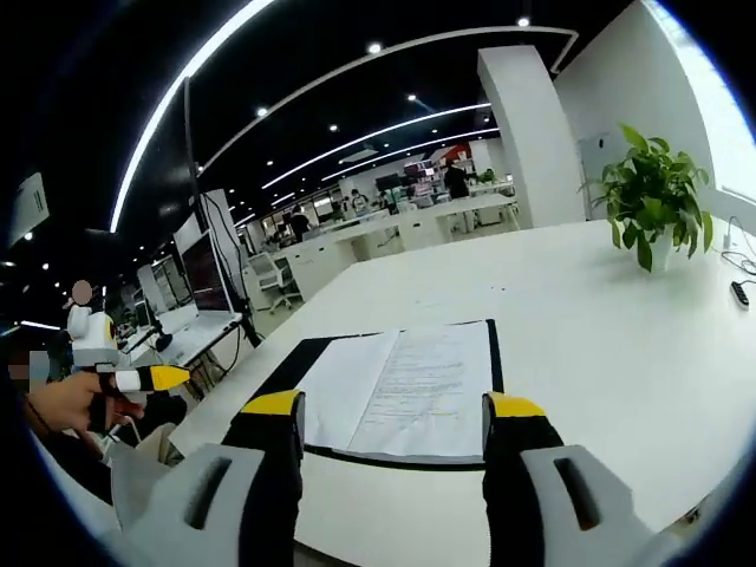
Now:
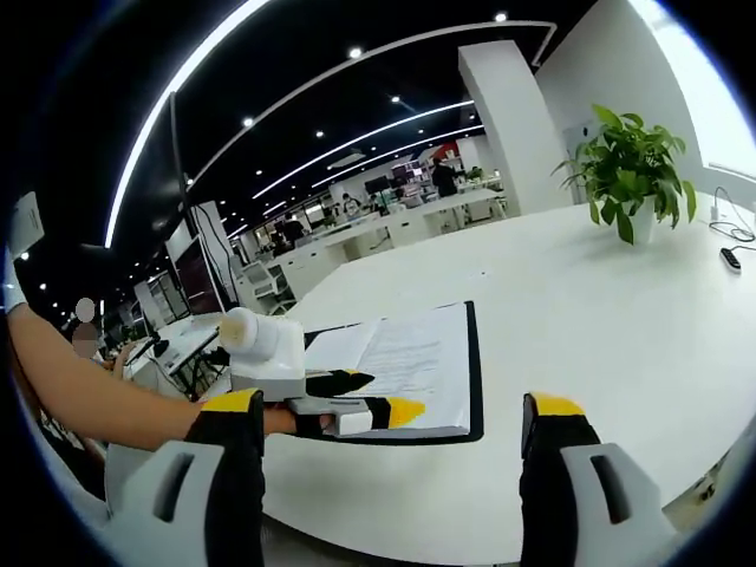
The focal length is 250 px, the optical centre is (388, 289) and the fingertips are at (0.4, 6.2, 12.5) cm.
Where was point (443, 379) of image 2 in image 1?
[468, 405]
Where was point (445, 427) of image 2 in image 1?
[473, 455]
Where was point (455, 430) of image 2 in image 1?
[480, 458]
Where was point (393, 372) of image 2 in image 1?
[417, 393]
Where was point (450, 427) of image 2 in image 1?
[476, 456]
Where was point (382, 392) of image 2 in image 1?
[406, 414]
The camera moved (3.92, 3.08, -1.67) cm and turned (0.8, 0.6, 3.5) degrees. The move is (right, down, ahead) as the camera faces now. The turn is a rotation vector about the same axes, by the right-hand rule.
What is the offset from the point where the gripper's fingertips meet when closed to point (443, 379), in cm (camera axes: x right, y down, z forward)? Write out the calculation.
In image 1: (468, 405)
Lens distortion: too large to triangulate
Estimated depth ~ 30.8 cm
Right of the camera ~ 7.2 cm
Down from the camera ~ 11.8 cm
Offset = (right, down, depth) - fingertips = (7.2, 11.8, 30.8) - (0.4, 6.2, 12.5) = (6.8, 5.6, 18.3) cm
If I closed now, would that point be between the fingertips? no
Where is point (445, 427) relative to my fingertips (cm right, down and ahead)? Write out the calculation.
In image 1: (473, 455)
Lens distortion: too large to triangulate
Estimated depth ~ 23.7 cm
Right of the camera ~ 6.2 cm
Down from the camera ~ 14.9 cm
Offset = (right, down, depth) - fingertips = (6.2, 14.9, 23.7) - (0.4, 6.2, 12.5) = (5.8, 8.7, 11.2) cm
If I closed now, would that point be between the fingertips? no
